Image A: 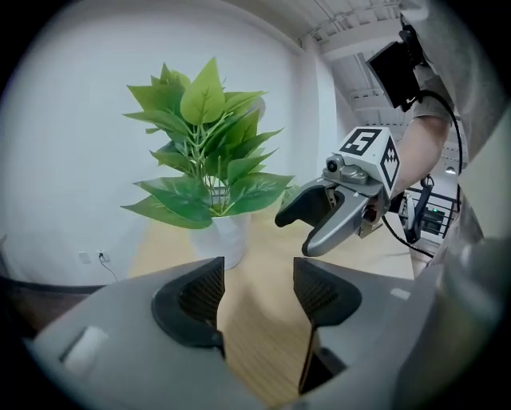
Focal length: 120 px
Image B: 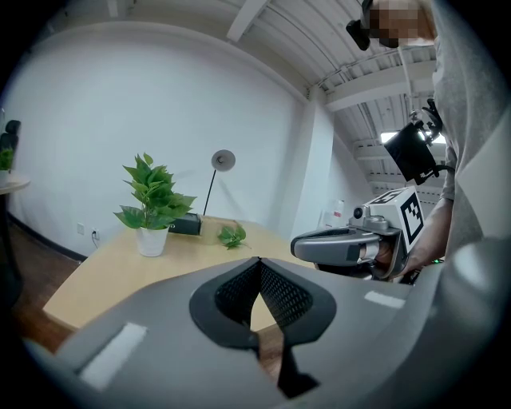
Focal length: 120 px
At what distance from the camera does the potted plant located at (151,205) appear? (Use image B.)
about 28.5 centimetres
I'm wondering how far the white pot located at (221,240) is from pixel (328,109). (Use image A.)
about 185.3 centimetres
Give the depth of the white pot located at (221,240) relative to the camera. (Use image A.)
about 14.4 centimetres
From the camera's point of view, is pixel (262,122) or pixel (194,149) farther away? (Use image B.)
pixel (262,122)
